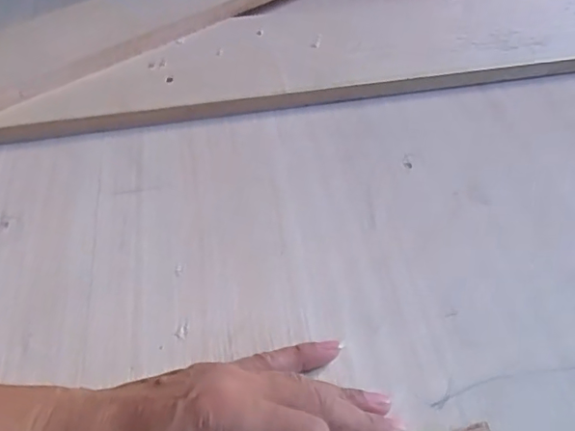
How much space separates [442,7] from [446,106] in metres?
0.163

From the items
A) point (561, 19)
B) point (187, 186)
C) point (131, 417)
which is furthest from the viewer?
point (561, 19)

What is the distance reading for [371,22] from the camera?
609 millimetres

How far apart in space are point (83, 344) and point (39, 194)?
0.516 feet

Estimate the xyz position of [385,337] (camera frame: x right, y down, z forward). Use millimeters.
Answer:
(68, 84, 364)

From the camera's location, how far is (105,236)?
1.429 feet

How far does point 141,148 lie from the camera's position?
20.01 inches

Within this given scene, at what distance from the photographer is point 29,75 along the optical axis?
0.523 meters

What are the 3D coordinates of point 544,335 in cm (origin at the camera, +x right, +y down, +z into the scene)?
(17.8, 8.3, 35.5)

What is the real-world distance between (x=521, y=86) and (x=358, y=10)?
0.218 metres

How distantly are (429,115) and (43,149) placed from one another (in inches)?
14.03

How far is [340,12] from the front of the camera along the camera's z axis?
639 millimetres

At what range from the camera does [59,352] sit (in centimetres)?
37.5

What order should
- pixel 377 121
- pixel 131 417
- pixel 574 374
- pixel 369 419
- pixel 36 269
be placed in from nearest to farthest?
pixel 131 417
pixel 369 419
pixel 574 374
pixel 36 269
pixel 377 121

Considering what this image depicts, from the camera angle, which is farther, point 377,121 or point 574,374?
point 377,121

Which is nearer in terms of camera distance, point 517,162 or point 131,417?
point 131,417

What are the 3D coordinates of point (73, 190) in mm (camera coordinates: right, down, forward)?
(-177, -21, 475)

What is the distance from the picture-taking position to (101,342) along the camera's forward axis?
37.9cm

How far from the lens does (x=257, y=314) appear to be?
14.93 inches

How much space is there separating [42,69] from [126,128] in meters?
0.096

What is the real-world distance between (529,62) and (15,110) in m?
0.493

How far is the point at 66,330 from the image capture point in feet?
1.265

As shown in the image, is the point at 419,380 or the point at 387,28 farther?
the point at 387,28
